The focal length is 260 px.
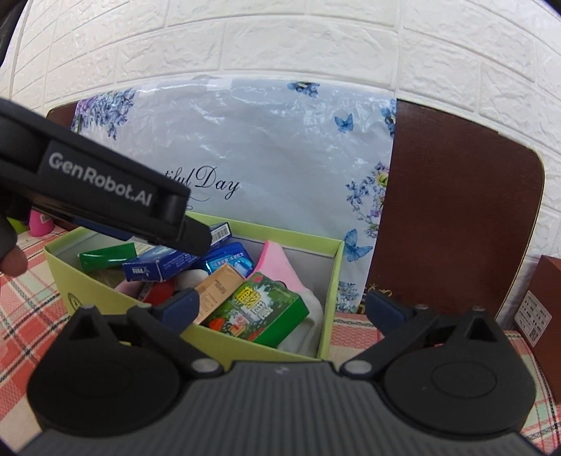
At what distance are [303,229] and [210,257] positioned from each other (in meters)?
0.101

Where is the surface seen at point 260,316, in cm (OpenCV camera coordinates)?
(-1.4, 6.0, 16.8)

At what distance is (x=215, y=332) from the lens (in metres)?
0.135

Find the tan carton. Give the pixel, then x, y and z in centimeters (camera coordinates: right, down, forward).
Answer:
(217, 291), at (-5.0, 5.1, 19.9)

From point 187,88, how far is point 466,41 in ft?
1.092

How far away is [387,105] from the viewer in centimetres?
21.7

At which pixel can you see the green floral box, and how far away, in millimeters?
[258,312], 172 millimeters

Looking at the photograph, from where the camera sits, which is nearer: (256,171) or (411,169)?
(411,169)

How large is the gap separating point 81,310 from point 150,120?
0.924 feet

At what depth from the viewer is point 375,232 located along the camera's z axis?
0.261m

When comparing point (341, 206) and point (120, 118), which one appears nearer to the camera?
point (341, 206)

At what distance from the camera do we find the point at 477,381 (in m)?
0.040

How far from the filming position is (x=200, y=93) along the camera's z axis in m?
0.256

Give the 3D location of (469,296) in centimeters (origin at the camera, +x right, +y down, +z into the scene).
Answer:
(23.4, 8.7, 25.3)

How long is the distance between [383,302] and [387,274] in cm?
18.0

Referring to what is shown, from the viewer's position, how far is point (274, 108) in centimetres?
24.5

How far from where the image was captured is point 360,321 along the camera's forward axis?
0.906 feet

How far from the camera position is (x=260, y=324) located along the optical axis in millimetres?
161

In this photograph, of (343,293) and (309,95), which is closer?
(309,95)
